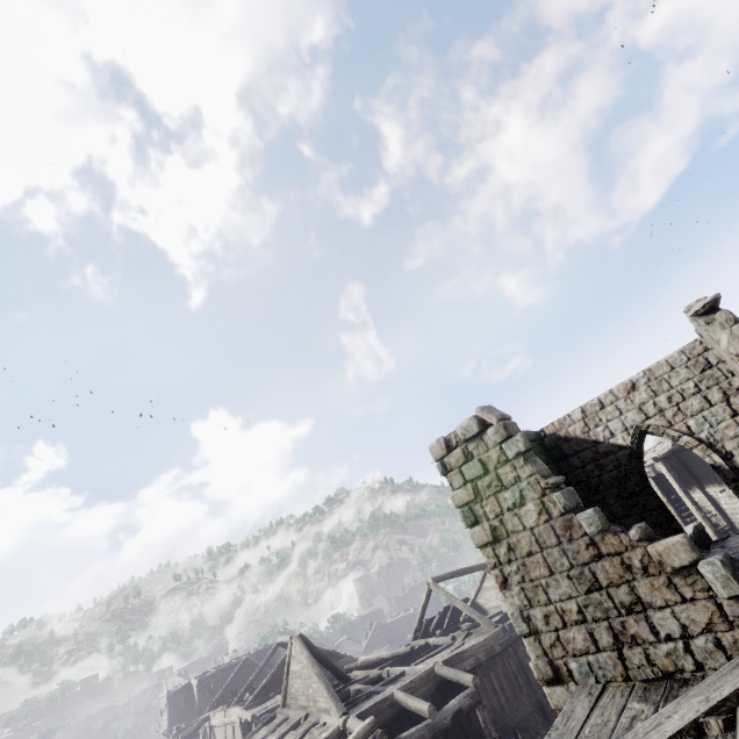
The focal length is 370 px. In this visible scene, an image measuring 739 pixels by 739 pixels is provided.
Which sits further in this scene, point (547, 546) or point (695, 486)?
point (695, 486)

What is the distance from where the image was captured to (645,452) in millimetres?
22780

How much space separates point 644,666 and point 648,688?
0.96ft

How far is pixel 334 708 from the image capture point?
15.0m

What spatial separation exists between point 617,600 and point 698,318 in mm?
5366

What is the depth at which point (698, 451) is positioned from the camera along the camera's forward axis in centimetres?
974

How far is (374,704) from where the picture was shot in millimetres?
14951

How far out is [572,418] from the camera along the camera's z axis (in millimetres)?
11984

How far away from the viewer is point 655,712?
4981 mm

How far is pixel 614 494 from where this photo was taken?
1099 cm

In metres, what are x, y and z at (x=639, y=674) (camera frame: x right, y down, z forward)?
(4.23, 4.79, 5.80)

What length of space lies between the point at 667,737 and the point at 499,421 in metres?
4.83

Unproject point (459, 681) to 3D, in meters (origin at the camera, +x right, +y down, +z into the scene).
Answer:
(3.74, 12.96, 15.35)

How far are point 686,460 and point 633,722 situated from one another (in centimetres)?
2176

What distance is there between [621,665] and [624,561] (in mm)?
1648

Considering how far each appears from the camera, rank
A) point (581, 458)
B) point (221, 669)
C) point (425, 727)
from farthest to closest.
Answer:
point (221, 669)
point (425, 727)
point (581, 458)

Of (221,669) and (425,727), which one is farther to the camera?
(221,669)

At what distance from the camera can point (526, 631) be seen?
7086 millimetres

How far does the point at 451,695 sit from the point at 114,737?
300 ft

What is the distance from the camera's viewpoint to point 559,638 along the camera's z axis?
672cm

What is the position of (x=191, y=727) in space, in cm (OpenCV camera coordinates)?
(-1435, 2894, 2976)

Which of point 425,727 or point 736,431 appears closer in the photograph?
point 736,431

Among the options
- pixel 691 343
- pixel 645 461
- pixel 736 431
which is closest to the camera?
pixel 736 431
